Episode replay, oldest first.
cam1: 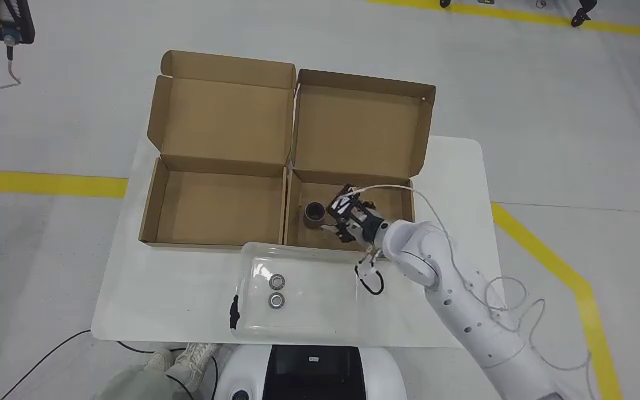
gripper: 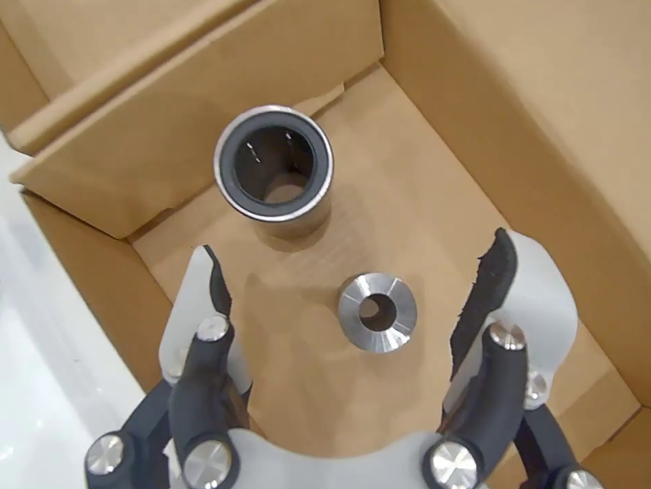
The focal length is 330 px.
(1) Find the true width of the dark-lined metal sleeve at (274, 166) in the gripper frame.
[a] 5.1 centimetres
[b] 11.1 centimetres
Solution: [a]
